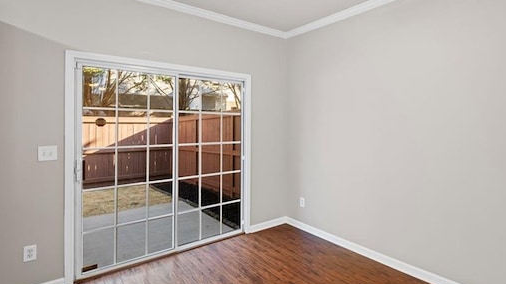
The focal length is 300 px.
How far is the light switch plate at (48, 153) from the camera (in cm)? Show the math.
Opposite edges: (37, 153), (57, 153)
True span ≈ 17.6 cm
Span in the image = 57 − 37 = 20 px
Depth = focal length × true span / span in the image = 300 × 17.6 / 20 = 264.0 cm
